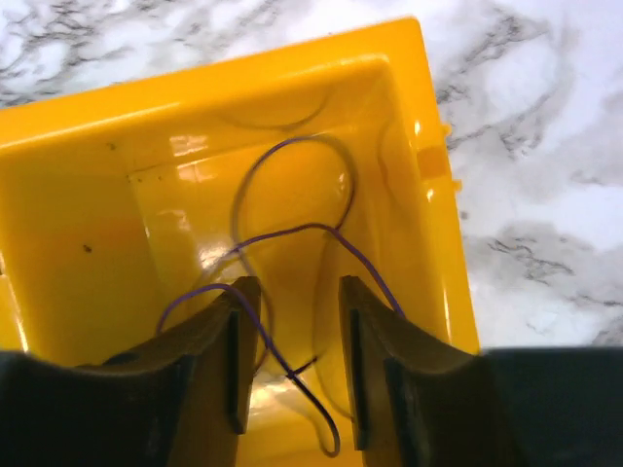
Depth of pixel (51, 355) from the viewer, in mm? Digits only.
96
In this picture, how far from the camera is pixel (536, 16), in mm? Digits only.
163
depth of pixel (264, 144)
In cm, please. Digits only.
16.2
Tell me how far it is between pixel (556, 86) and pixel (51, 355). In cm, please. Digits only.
21.1
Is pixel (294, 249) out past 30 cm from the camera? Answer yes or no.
No.
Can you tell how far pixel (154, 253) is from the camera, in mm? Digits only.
159
